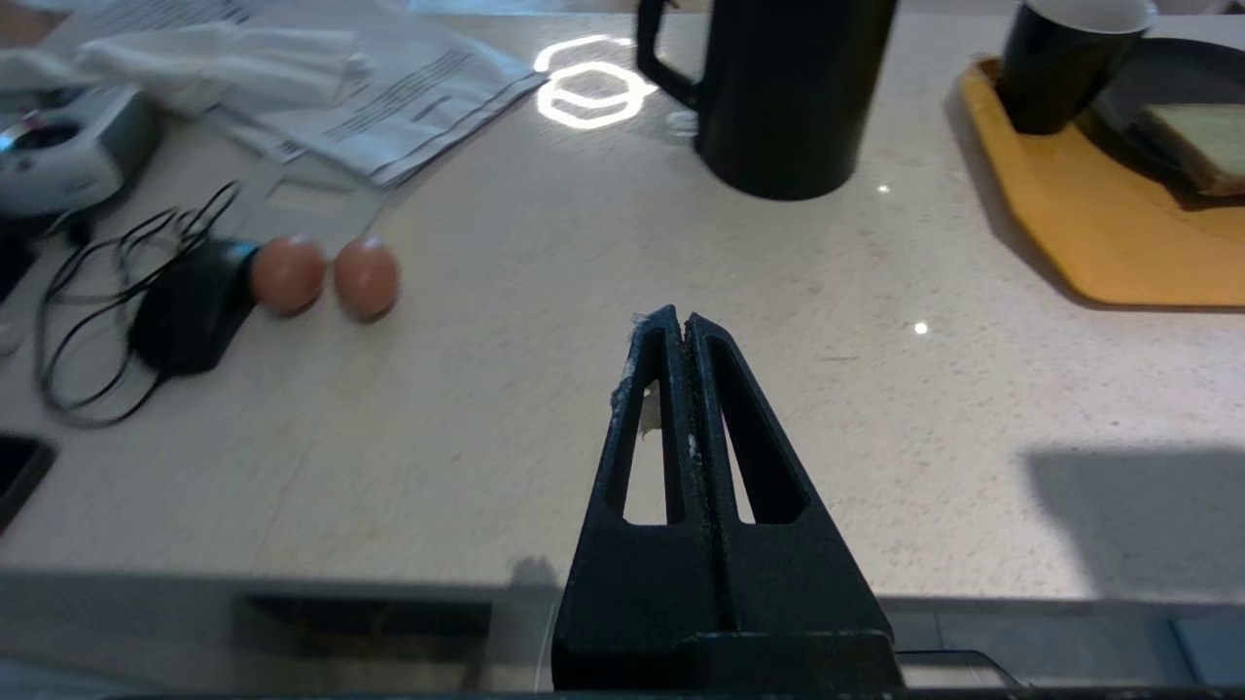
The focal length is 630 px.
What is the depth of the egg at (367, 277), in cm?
42.5
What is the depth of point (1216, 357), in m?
0.414
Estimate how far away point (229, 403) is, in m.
0.409
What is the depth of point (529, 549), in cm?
35.0
